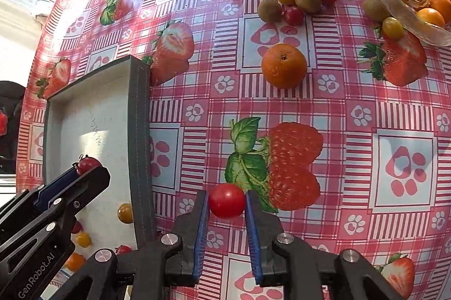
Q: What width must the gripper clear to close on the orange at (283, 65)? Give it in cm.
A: ~3.7 cm
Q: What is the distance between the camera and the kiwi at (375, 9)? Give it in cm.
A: ~14.7 cm
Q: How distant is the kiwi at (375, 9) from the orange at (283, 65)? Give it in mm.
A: ~125 mm
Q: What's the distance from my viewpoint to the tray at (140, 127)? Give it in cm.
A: ~21.5 cm
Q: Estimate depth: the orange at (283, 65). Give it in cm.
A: ~16.0 cm
